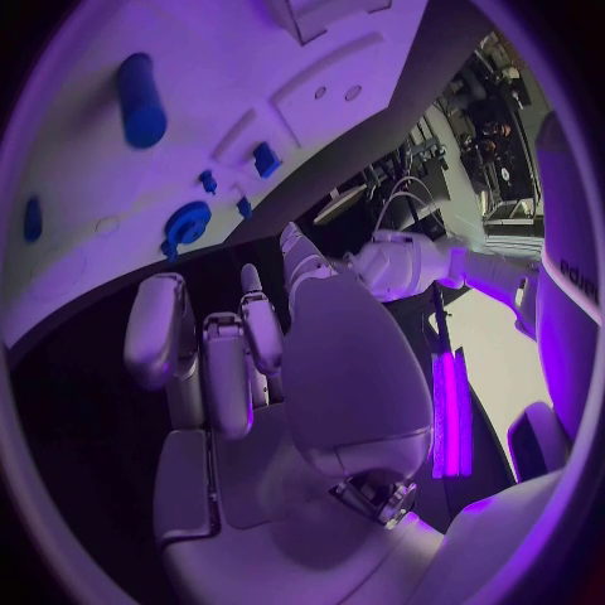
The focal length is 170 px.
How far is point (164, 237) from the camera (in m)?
0.173
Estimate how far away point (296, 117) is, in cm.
13.4
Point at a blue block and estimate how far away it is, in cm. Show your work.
Pixel: (265, 160)
Endpoints: (256, 168), (273, 151)
Span in the image = sqrt((273 - 256)**2 + (168 - 151)**2) = 24 px
Real span ~ 2.2 cm
Depth = focal length * real span / span in the image = 170 * 2.2 / 24 = 15.6 cm
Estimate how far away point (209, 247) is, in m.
0.328
